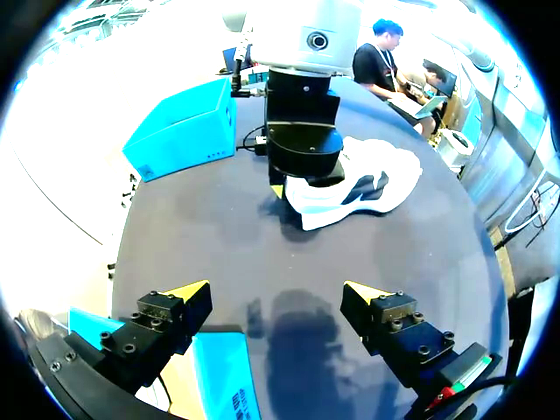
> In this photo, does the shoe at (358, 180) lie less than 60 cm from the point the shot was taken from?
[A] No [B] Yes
B
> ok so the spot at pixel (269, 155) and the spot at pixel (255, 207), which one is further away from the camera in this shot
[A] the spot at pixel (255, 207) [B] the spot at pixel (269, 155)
A
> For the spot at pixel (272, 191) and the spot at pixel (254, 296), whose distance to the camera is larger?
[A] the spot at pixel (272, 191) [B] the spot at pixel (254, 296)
A
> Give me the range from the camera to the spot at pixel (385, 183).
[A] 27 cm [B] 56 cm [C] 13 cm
A
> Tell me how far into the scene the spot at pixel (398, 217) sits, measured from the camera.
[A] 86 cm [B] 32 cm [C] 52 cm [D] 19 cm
B
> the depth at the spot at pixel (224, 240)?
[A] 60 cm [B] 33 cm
B
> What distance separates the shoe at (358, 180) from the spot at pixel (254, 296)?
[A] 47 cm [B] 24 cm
B
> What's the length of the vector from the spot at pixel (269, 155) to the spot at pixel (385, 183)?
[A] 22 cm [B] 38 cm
A
